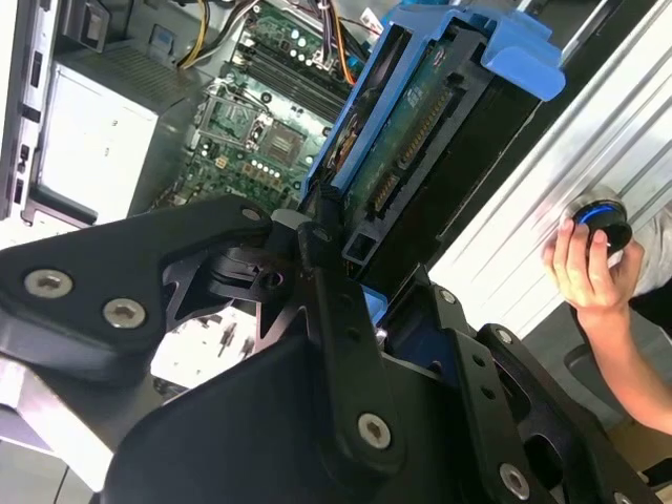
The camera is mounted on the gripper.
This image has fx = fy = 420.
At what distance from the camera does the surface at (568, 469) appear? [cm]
Approx. 8.7 cm

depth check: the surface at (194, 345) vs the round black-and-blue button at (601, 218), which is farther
The surface at (194, 345)

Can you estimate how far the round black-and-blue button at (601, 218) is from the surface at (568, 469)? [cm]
Approx. 47.4 cm

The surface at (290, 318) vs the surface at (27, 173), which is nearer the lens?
The surface at (290, 318)

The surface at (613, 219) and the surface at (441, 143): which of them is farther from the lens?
The surface at (613, 219)

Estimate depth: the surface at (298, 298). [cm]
Approx. 9.6 cm

